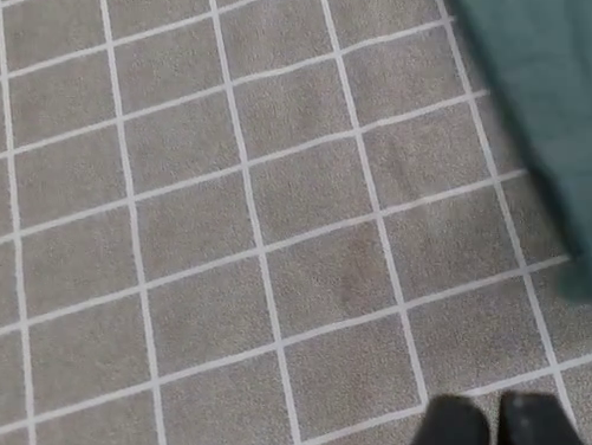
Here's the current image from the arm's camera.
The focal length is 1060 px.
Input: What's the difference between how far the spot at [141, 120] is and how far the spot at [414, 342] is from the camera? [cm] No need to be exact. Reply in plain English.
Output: By about 8 centimetres.
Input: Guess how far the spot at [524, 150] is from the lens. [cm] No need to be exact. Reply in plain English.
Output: That's 41 centimetres.
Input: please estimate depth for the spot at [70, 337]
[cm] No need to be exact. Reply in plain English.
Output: Estimated at 43 centimetres.
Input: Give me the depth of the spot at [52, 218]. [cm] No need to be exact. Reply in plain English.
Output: Its depth is about 46 centimetres.
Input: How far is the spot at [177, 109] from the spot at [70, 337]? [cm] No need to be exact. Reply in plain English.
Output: It's about 10 centimetres.
